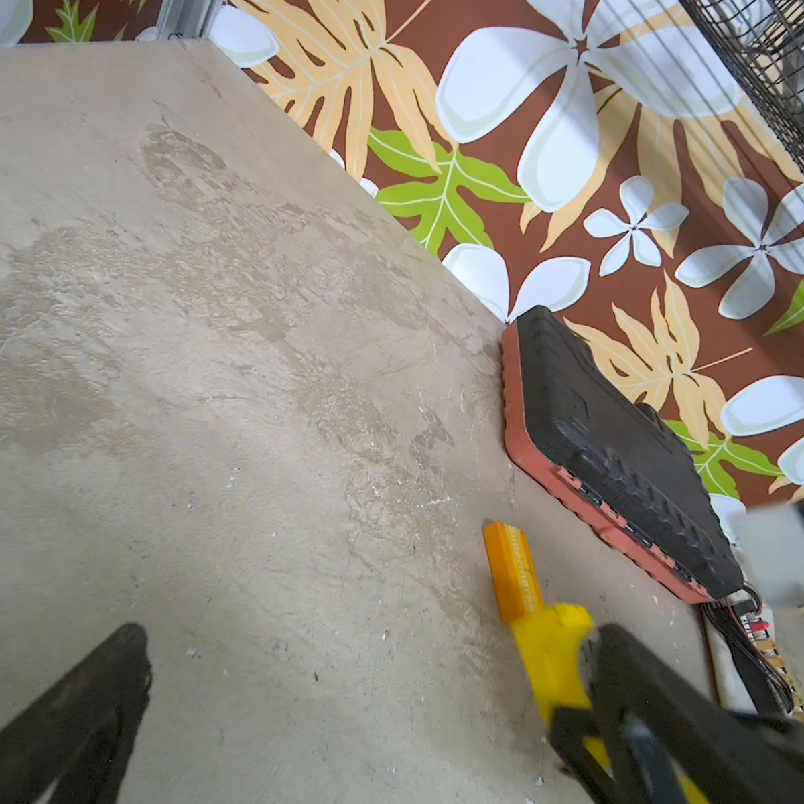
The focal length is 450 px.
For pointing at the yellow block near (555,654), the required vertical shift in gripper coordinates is down.
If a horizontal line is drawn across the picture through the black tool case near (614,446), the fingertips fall below it.
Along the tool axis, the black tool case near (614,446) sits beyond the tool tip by 260 mm.
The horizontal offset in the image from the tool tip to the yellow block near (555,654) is 87 mm to the right.
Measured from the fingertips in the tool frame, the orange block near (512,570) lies 92 mm to the right, 129 mm down and 144 mm forward.
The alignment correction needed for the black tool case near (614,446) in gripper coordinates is 211 mm to the right and 117 mm down.
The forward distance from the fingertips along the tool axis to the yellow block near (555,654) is 74 mm.
